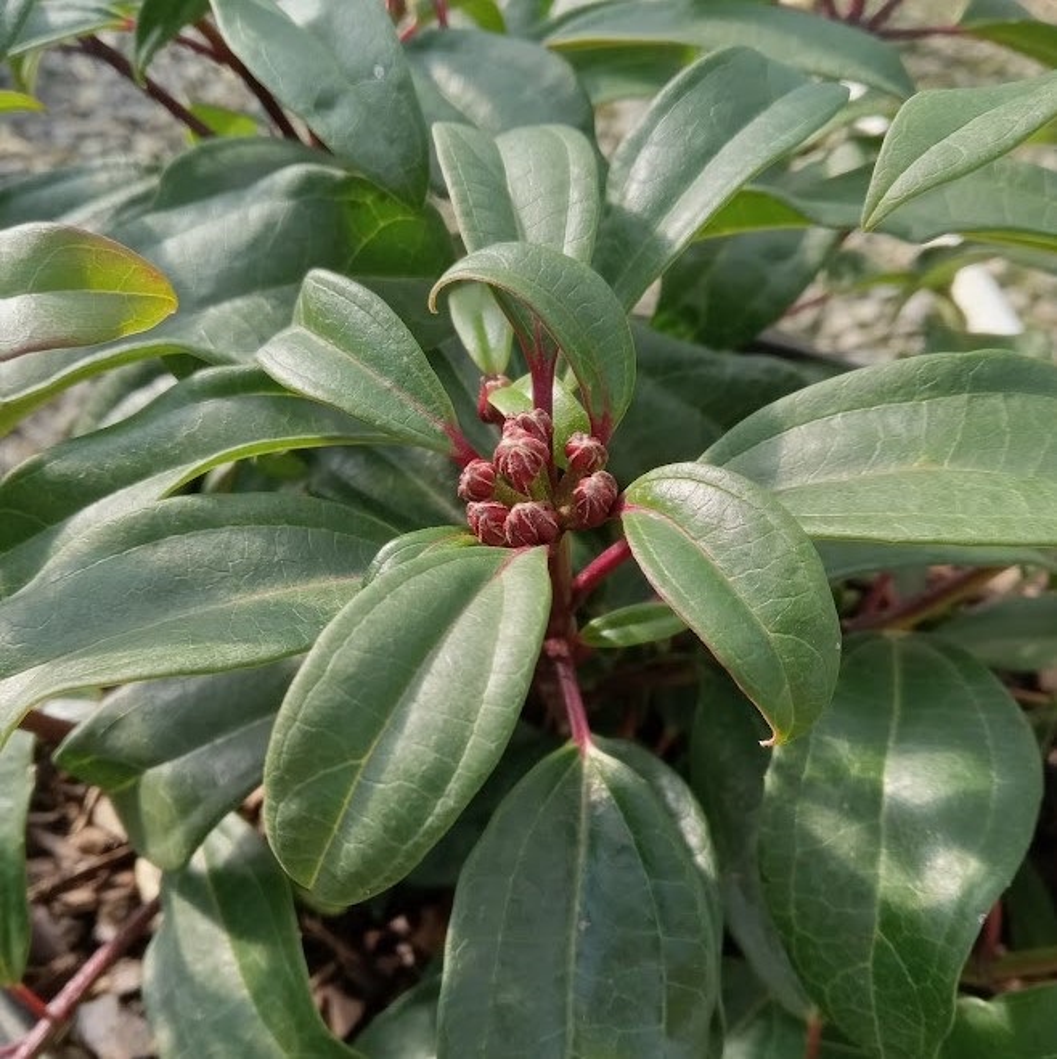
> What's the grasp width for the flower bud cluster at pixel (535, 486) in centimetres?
2.5
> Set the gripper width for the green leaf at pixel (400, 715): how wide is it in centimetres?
3.0
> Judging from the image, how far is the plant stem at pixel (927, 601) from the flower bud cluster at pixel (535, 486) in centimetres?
11.1
